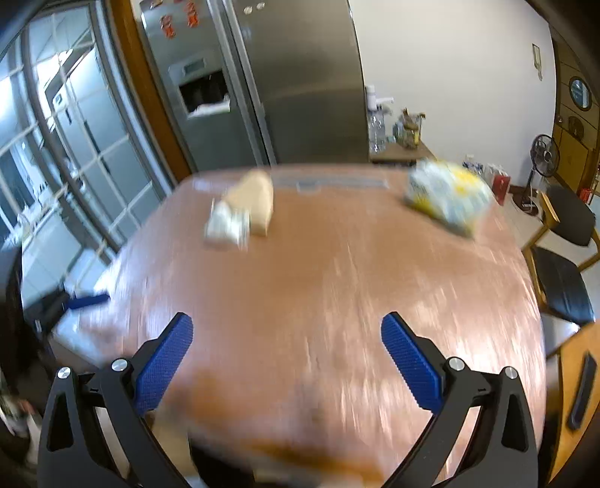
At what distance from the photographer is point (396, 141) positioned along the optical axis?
4.434 feet

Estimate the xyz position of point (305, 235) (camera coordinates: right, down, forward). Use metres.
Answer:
(0.021, -0.024, 0.312)

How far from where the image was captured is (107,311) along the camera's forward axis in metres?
0.288

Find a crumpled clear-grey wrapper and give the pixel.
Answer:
[227, 225]

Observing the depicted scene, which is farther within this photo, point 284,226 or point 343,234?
point 284,226

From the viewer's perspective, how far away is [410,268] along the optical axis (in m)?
0.240

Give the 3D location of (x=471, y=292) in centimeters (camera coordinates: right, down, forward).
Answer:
(20.5, 4.4, 19.8)

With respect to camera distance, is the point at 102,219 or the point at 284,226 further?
the point at 102,219

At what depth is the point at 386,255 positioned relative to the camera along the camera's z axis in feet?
0.854

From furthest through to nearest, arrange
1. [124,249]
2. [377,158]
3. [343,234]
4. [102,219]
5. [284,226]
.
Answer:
[377,158] > [102,219] > [124,249] > [284,226] > [343,234]

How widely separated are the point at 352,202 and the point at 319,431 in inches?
12.01

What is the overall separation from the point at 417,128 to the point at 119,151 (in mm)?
1704

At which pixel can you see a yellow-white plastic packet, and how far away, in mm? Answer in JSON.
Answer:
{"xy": [448, 195], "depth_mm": 251}

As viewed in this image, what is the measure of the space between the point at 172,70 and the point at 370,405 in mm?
1247

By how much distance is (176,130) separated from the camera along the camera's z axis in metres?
0.979

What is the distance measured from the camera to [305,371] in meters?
0.191

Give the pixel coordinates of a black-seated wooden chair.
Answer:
(562,258)

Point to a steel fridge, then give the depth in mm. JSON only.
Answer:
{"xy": [270, 75], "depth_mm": 704}

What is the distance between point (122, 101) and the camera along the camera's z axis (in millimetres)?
719

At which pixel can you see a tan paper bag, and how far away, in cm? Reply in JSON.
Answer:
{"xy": [253, 197], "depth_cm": 33.7}

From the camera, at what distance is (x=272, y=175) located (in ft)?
1.471

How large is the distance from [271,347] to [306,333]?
0.120ft
